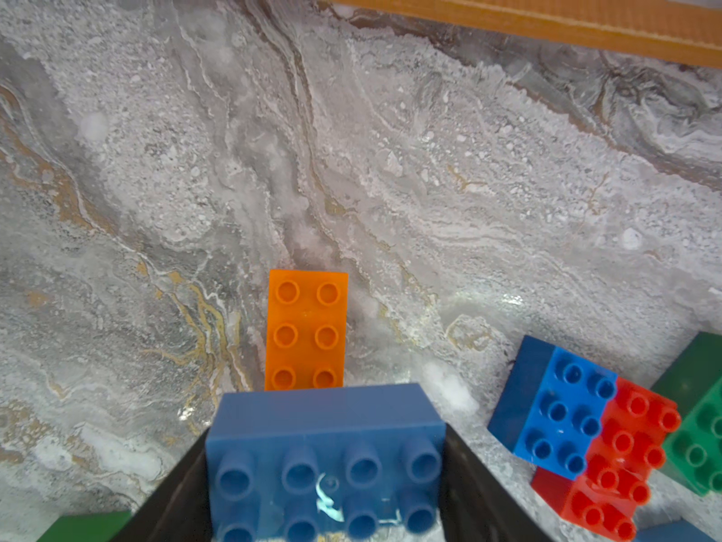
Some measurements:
pixel x=233, y=403-pixel x=491, y=22 closer to camera ... pixel x=233, y=403
pixel x=509, y=517 or the orange brick near x=305, y=329 in front ... pixel x=509, y=517
which farther pixel x=423, y=475 or pixel x=51, y=234 ... pixel x=51, y=234
camera depth of pixel x=427, y=494 ... 3.5 in
